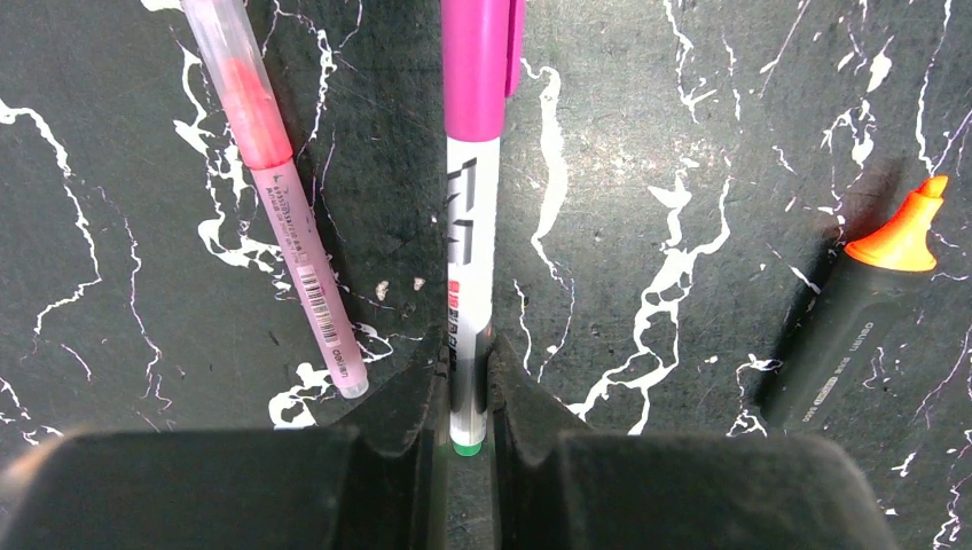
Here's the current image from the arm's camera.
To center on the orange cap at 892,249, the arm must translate right.
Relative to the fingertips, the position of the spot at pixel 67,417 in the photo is lower.
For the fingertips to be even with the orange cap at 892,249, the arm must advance 0.8in.
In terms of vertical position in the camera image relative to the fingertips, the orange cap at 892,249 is further up.
